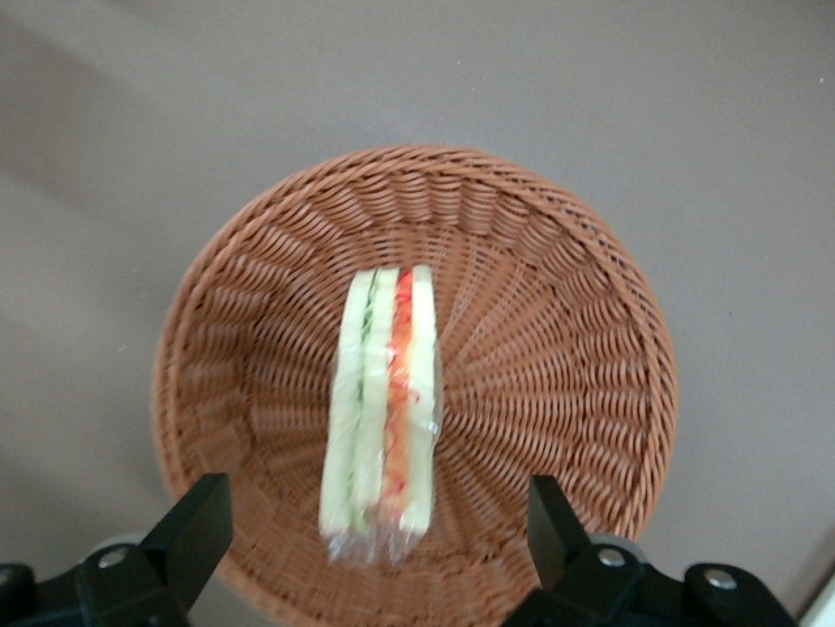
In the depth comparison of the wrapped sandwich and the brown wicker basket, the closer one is the wrapped sandwich.
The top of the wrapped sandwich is 13 centimeters above the table.
